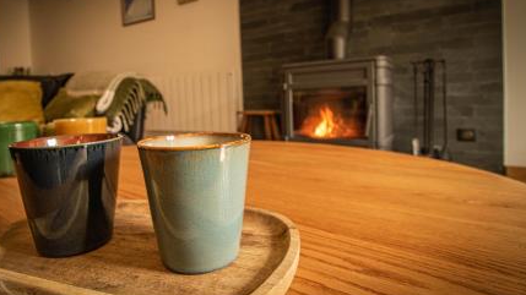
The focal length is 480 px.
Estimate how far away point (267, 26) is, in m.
3.546
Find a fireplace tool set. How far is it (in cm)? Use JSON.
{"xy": [429, 109], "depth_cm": 283.5}
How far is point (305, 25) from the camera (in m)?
3.361
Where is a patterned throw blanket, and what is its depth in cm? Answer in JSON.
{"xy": [115, 96], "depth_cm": 241.6}
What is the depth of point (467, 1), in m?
2.760
